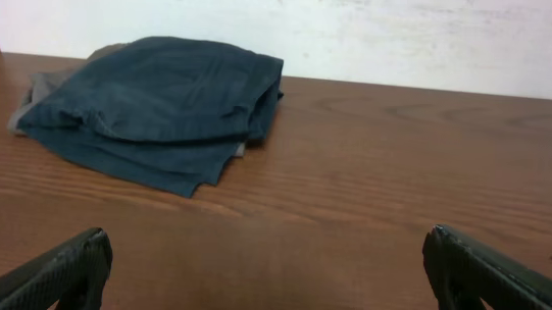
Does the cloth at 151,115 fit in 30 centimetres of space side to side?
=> Yes
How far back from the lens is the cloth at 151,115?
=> 36.4 centimetres
